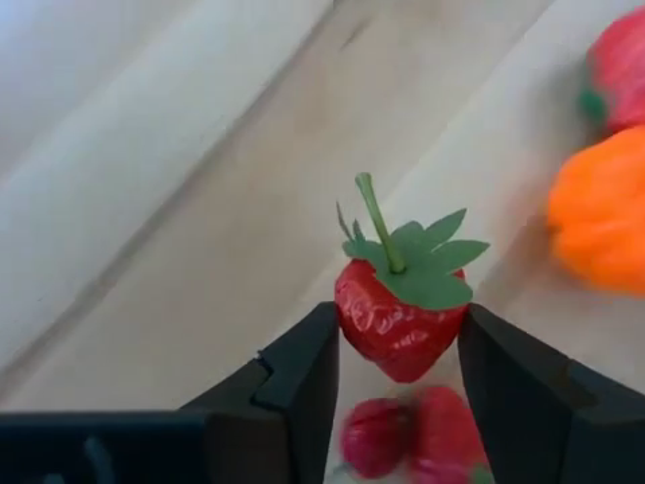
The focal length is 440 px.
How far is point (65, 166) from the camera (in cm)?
13.0
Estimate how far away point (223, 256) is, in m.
0.136
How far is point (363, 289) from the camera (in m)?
0.101
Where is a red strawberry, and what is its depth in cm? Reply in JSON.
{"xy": [398, 303], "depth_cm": 9.8}
